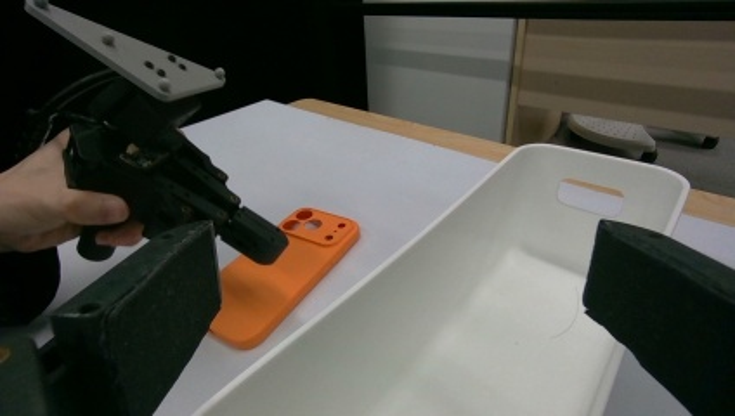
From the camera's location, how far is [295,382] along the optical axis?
5.87 inches

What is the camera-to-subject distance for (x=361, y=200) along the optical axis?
40.2 cm

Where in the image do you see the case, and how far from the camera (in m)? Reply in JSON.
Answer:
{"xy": [278, 286], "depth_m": 0.285}

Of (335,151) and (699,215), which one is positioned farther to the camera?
(335,151)

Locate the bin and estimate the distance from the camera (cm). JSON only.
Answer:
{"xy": [484, 286], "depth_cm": 27.6}

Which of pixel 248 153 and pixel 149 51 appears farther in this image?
pixel 248 153

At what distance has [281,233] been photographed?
0.861ft

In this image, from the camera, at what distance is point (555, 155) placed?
0.260 meters

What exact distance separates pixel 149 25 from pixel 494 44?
1.135 metres

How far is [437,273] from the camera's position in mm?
218

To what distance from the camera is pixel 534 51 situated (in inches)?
51.73

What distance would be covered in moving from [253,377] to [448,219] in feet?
0.407

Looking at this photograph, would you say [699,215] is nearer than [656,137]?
Yes

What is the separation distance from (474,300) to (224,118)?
57.1cm

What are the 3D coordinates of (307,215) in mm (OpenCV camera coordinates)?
(-56, 7, 363)

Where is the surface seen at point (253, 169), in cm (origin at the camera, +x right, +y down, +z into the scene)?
(-14.6, -5.2, 48.9)

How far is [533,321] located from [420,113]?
5.170 ft

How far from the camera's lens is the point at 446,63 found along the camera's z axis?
5.046ft

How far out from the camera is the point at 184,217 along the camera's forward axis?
22.7cm
